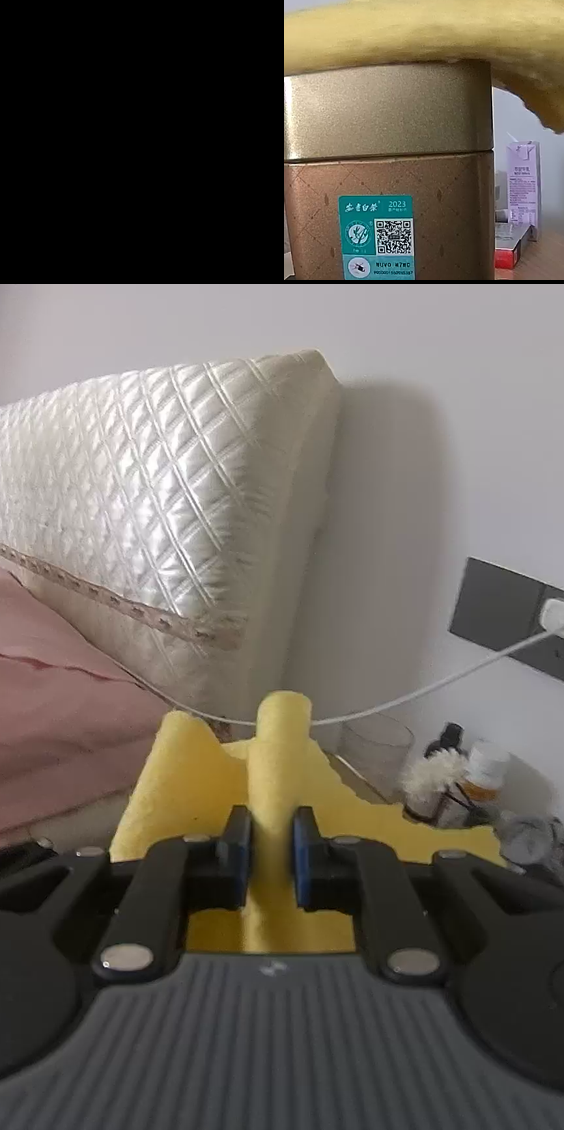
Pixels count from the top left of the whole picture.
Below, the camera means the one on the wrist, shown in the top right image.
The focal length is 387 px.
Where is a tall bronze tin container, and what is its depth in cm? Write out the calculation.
Position in the image: (387, 239)
Edges: (289, 235), (492, 227)
Span in pixels = sqrt((492 - 289)**2 + (235 - 227)**2) = 203 px
Real span ~ 6.1 cm
Distance from the camera = focal length * real span / span in pixels = 387 * 6.1 / 203 = 11.6 cm
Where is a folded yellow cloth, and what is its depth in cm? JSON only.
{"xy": [475, 43], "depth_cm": 9.4}
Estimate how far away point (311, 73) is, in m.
0.103
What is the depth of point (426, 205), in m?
0.106
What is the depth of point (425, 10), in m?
0.093
